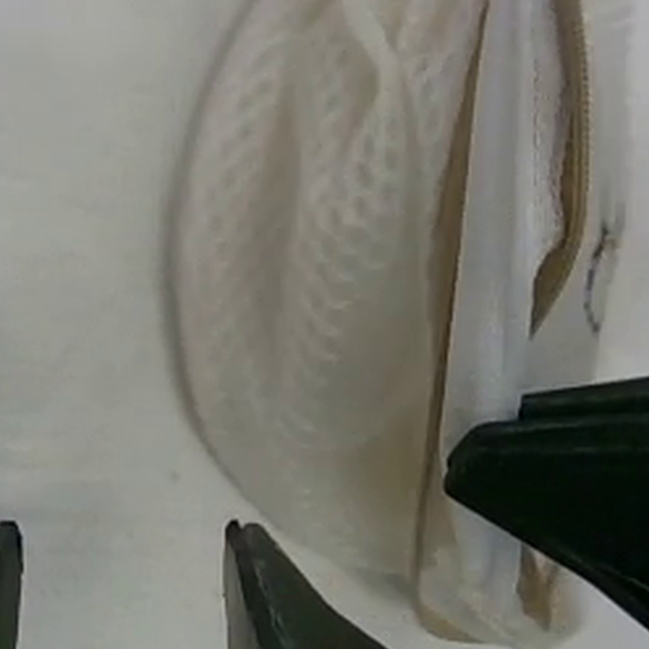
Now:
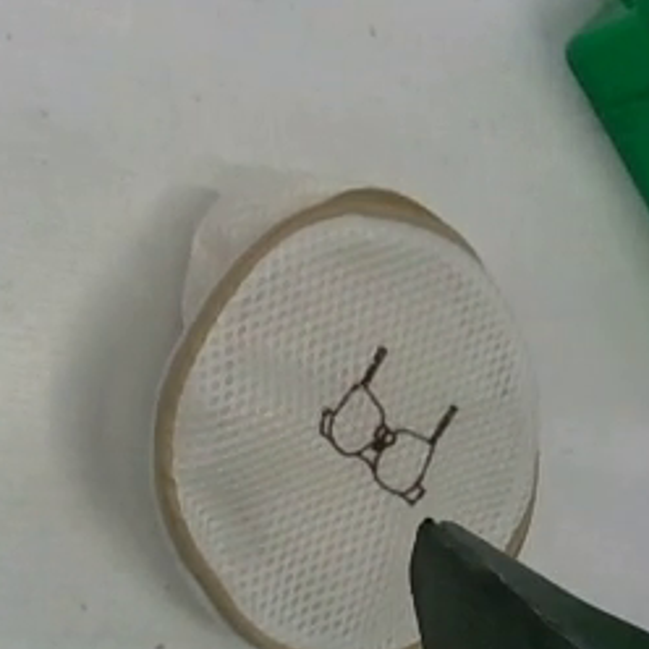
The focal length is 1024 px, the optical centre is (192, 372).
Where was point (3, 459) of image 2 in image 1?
[97, 221]
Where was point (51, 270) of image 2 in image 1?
out of view
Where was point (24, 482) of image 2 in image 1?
[123, 266]
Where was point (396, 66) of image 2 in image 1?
out of view
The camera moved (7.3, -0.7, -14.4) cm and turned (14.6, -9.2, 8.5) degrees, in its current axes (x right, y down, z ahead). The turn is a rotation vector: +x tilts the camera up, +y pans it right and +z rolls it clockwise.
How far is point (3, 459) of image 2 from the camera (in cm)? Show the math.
In image 1: (97, 221)
Lens distortion: small
Corrected for the turn = (97, 221) rotated by (-14.6, 9.2, -8.5) degrees = (260, 486)
Parallax in x = 260 − 3 = 257 px
Pixels from centre = 260 − 192 = 68 px
Depth = (focal length × move right − pixels from centre × move ahead) / parallax = (1024 × 7.3 − 68 × (-14.4)) / 257 = (7475.2 − (-979.2)) / 257 = 8454.4 / 257 = 32.9 cm
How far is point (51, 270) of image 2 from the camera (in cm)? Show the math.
In image 1: out of view, so can't triangulate
Depth ≈ 34.7 cm
